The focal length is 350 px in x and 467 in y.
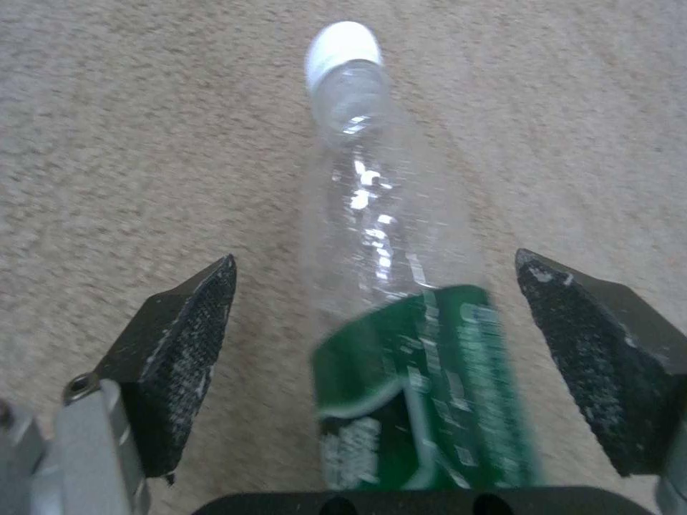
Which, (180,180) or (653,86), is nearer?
(180,180)

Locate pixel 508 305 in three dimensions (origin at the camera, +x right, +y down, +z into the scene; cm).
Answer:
(7.6, 1.6, 16.1)

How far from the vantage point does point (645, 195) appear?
210 millimetres

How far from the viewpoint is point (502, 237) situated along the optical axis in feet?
0.566

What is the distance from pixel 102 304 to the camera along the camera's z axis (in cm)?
11.7

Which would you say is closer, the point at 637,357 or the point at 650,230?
the point at 637,357

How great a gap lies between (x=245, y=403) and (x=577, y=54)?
0.267m

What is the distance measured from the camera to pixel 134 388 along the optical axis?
0.070 m

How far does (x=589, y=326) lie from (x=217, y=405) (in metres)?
0.112

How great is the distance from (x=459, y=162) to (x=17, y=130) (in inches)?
7.23

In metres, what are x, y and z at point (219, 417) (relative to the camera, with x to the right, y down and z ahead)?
(-0.042, 0.040, 0.117)

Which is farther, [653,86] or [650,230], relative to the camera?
[653,86]

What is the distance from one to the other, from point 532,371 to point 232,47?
17.4 centimetres

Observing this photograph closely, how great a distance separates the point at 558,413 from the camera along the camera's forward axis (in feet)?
0.491

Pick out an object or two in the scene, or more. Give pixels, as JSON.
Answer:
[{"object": "bottle", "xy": [389, 287]}]

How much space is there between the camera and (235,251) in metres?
0.135

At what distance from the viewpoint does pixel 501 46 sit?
21.5 centimetres

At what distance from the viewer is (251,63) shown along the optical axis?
6.35 inches
